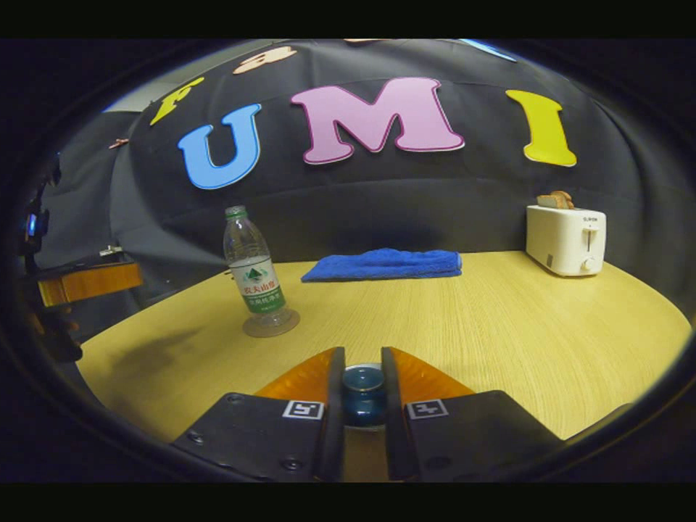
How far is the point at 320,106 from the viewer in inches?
18.38

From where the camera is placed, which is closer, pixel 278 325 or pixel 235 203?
pixel 278 325

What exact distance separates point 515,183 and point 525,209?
0.274ft

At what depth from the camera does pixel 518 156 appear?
40.5 cm

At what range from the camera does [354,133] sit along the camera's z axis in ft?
1.591

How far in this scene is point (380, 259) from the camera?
1.834ft

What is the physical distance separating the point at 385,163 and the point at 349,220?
19.2 centimetres

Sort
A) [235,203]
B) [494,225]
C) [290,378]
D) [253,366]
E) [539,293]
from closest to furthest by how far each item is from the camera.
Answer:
[290,378] < [253,366] < [539,293] < [494,225] < [235,203]

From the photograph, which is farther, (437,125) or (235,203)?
(235,203)

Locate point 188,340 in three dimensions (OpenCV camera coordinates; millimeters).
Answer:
(-283, 154, 315)

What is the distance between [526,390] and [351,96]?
2.282 ft

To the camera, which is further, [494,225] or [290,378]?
[494,225]

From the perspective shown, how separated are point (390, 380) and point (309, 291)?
1.368 feet

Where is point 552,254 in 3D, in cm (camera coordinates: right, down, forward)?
(42.1, -1.9, 34.4)

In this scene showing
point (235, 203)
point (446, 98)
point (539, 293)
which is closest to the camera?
point (539, 293)

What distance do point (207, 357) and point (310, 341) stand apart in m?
0.163

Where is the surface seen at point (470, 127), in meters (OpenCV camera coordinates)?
(0.283, -0.364, 0.412)

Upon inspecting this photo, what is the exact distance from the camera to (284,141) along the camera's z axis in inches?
20.70

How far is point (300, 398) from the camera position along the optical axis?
78 mm

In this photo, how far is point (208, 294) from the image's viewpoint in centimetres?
54.8

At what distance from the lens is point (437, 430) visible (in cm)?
4.9

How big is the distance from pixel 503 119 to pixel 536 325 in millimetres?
531

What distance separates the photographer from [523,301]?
0.298 meters
